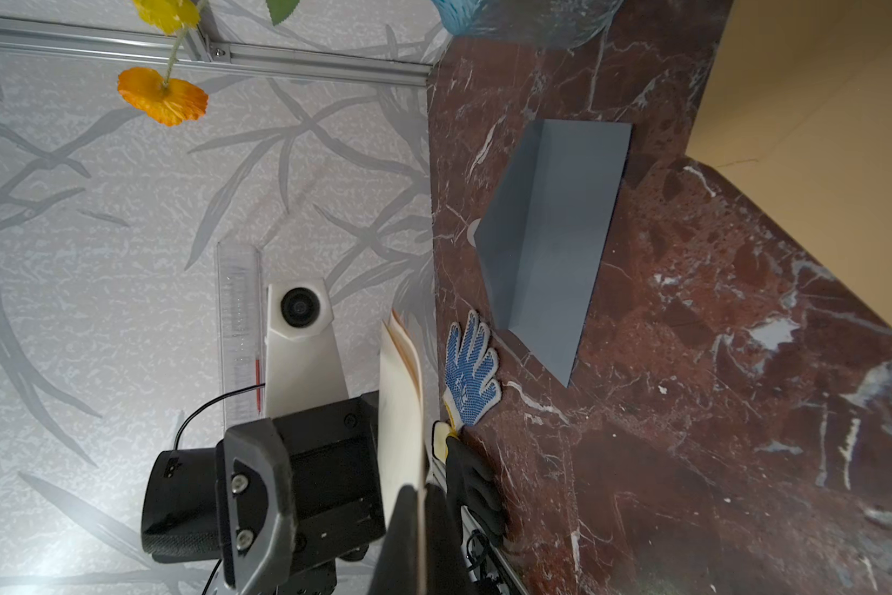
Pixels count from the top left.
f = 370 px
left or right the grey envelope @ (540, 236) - right
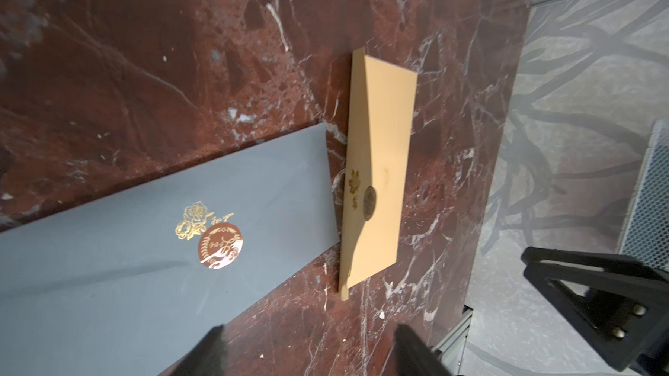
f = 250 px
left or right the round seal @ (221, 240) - left
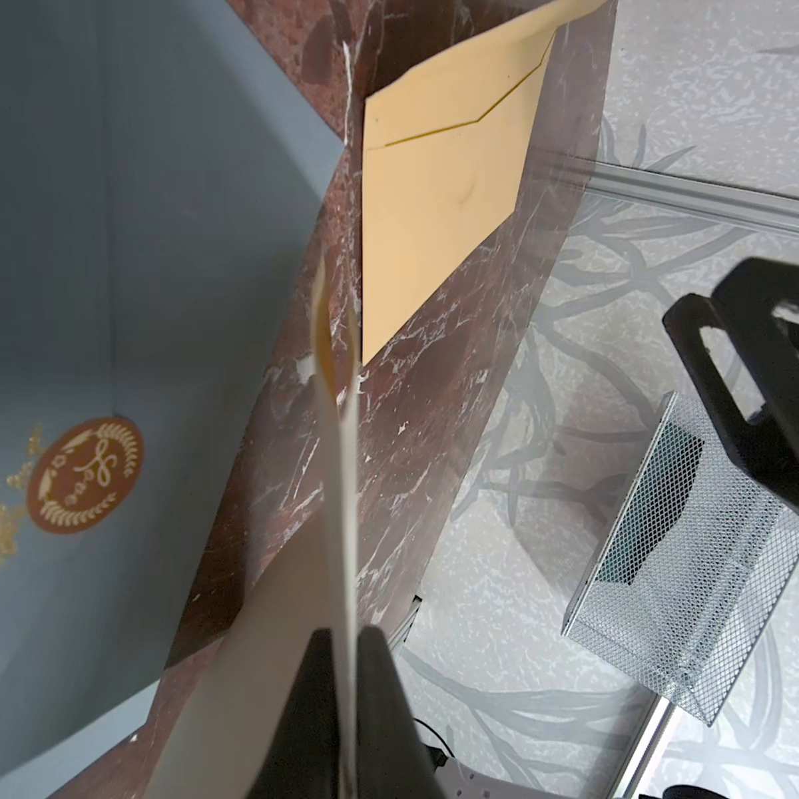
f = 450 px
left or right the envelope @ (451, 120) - right
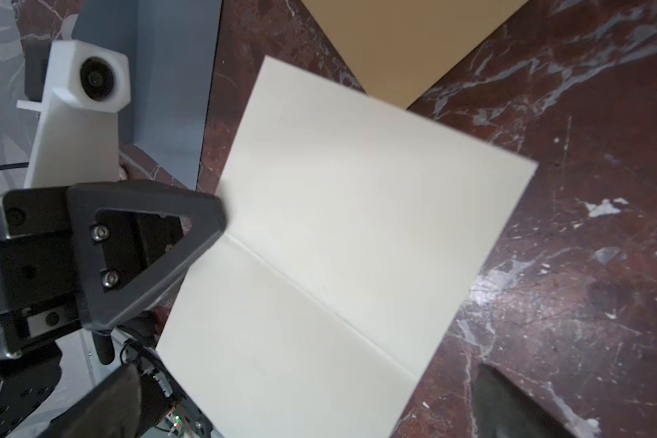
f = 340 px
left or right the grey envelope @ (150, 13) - left
